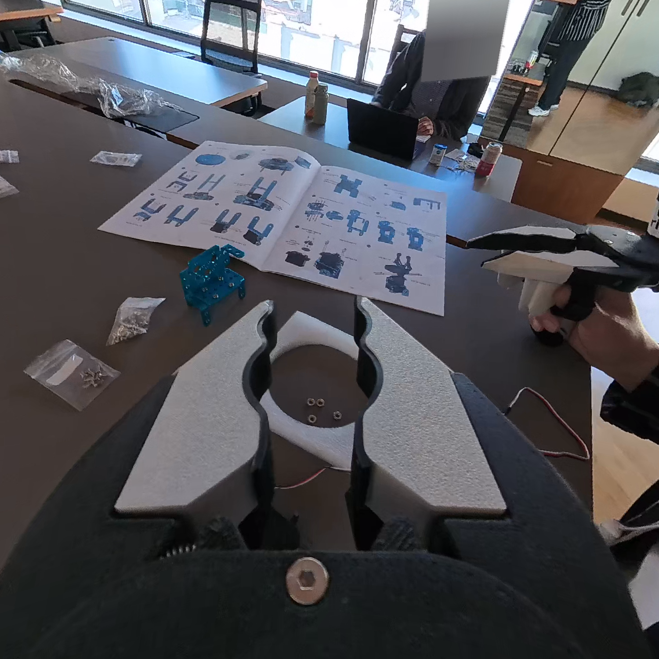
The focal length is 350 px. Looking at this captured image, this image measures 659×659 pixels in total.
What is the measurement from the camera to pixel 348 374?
0.32 m

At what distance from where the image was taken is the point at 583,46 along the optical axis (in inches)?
83.54

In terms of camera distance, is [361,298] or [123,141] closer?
[361,298]

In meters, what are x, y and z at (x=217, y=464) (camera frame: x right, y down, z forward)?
(-0.022, 0.027, 0.070)

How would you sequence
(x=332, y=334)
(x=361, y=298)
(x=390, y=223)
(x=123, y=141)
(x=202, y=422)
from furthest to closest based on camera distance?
(x=123, y=141) > (x=390, y=223) > (x=332, y=334) > (x=361, y=298) > (x=202, y=422)

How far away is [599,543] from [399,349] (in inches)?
2.32

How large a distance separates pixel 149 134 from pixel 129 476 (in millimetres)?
692

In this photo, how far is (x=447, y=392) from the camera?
0.09m

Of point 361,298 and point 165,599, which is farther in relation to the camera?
point 361,298

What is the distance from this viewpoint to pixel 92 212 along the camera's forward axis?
43.4 cm

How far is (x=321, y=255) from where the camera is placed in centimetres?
43.2

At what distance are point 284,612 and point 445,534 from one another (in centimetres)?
3.0

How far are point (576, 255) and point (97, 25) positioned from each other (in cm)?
550.5

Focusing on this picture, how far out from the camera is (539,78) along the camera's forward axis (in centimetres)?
233.8

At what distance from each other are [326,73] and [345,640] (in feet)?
13.43

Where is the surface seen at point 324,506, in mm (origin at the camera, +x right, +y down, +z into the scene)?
(-3, 125, 247)

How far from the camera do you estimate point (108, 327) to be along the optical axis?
323 millimetres

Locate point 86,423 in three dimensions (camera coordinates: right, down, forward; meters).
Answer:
(-0.185, 0.072, 0.262)

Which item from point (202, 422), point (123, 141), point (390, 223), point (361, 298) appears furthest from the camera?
point (123, 141)

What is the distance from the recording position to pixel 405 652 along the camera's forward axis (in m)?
0.04

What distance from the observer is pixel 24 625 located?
0.155ft

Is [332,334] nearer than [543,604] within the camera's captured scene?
No

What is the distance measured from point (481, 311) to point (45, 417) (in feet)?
1.38
